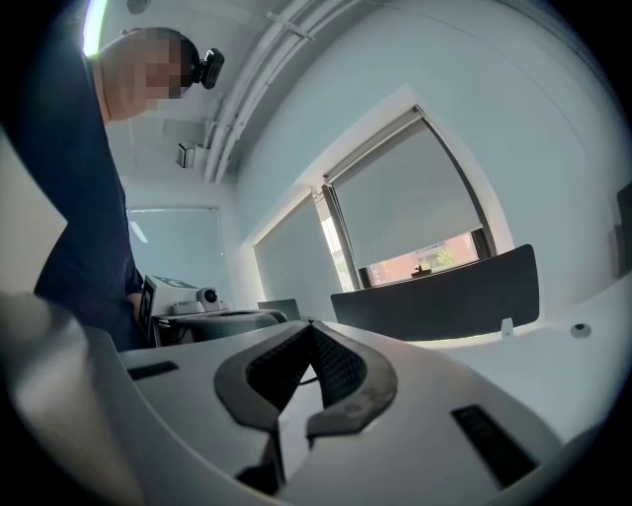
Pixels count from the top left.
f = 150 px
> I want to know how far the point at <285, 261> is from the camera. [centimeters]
Depth: 140.8 cm.
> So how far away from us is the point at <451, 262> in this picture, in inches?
Its depth is about 24.4 in.
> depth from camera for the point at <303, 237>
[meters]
I'd say 1.202 m.
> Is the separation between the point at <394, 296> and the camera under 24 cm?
nope
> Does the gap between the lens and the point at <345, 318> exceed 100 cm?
nope
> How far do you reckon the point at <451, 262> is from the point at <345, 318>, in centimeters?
I get 63.4 cm.
